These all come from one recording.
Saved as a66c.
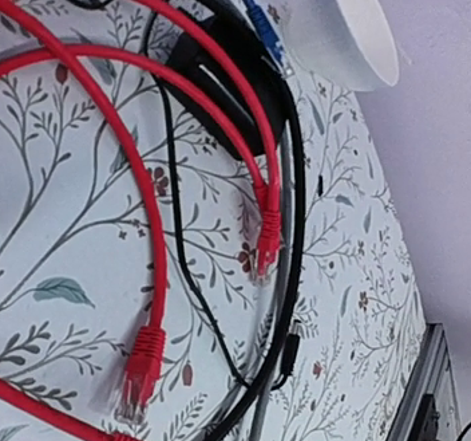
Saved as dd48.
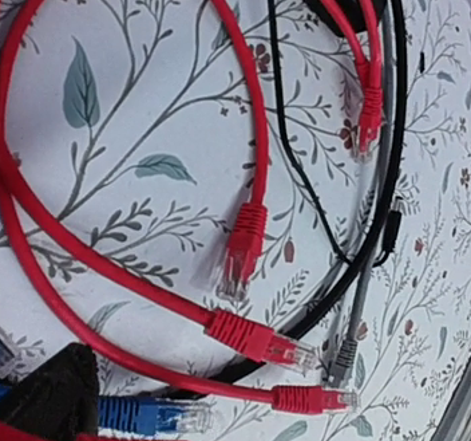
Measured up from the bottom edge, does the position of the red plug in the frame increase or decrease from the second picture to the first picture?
decrease

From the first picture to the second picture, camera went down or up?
down

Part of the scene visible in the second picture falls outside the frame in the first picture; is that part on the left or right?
left

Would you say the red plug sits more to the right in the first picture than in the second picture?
no

